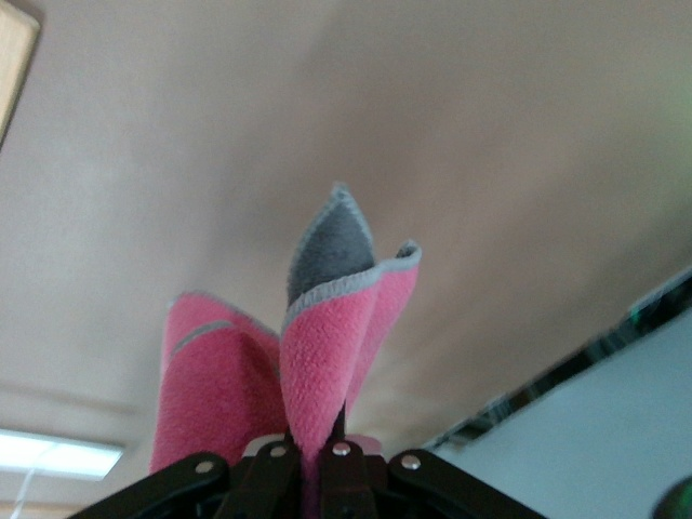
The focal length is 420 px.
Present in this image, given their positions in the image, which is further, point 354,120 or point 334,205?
point 354,120

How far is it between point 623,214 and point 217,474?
591 millimetres

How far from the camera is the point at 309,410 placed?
0.126 m

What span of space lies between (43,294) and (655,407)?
0.906m

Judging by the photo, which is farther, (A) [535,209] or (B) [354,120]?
(A) [535,209]

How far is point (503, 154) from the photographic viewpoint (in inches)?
17.80

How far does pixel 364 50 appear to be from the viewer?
362 millimetres

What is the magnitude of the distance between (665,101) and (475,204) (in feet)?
0.719

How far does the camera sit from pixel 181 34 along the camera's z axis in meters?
0.332

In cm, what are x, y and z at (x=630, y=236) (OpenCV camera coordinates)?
(38.4, -3.4, 56.5)

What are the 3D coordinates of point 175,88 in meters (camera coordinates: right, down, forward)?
(-0.149, -0.149, 0.359)

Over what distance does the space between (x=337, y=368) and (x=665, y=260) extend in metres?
0.674

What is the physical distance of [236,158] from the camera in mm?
408

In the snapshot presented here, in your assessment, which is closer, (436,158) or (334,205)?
(334,205)

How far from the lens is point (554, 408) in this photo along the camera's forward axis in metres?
0.797

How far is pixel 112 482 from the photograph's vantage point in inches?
31.50

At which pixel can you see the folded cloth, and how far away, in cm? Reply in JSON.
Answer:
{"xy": [324, 357], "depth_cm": 13.2}

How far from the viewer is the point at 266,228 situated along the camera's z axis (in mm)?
467
